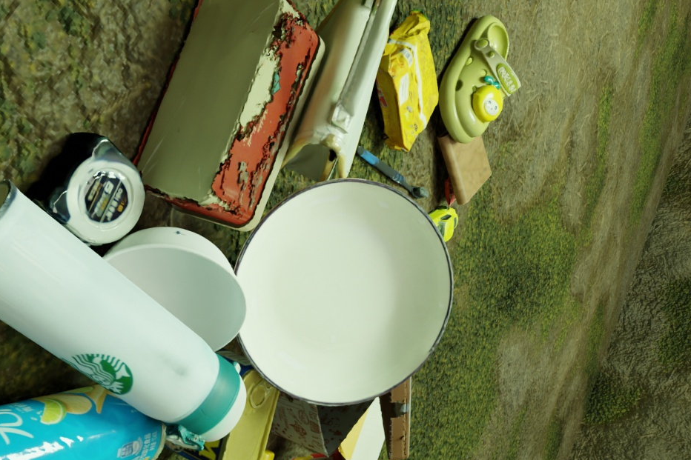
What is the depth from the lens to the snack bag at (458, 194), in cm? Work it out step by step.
Opposite edges: (444, 186), (479, 186)
Actual size parallel to the image plane ≈ 5.2 cm
Apparent size = 479 − 444 = 35 px
Focal length ≈ 680 px
Depth = focal length × actual size / apparent size = 680 × 5.2 / 35 = 101.0 cm
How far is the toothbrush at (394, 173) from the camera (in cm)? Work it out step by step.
Opposite edges: (356, 151), (426, 197)
Actual size parallel to the image plane ≈ 10.2 cm
Apparent size = √((426 − 356)² + (197 − 151)²) = 84 px
Depth = focal length × actual size / apparent size = 680 × 10.2 / 84 = 82.6 cm
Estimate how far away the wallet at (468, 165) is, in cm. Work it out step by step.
Opposite edges: (446, 135), (467, 202)
Actual size parallel to the image plane ≈ 10.0 cm
Apparent size = √((467 − 446)² + (202 − 135)²) = 70 px
Depth = focal length × actual size / apparent size = 680 × 10.0 / 70 = 97.1 cm
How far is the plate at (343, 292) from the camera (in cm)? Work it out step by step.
Opposite edges: (343, 178), (343, 405)
Actual size parallel to the image plane ≈ 19.3 cm
Apparent size = 405 − 178 = 227 px
Depth = focal length × actual size / apparent size = 680 × 19.3 / 227 = 57.8 cm
